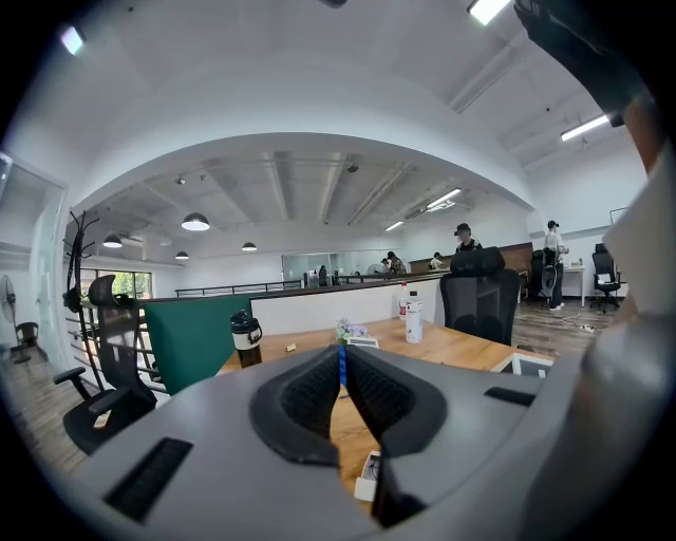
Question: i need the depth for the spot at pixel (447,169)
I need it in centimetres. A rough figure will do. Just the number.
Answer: 136

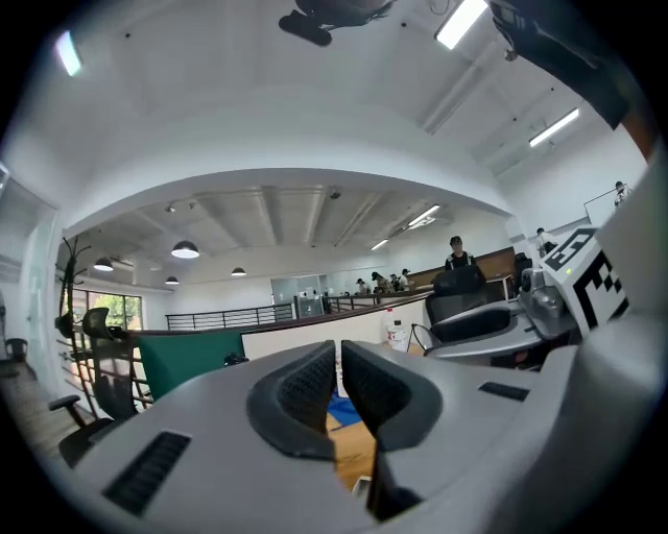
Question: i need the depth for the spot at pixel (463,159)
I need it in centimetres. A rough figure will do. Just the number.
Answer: 200

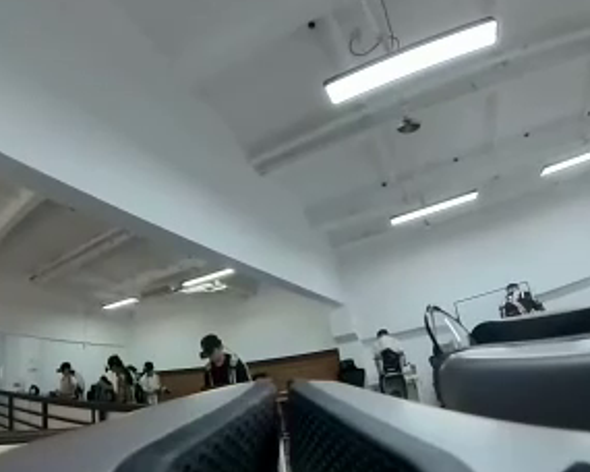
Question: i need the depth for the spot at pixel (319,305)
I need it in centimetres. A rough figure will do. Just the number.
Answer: 519

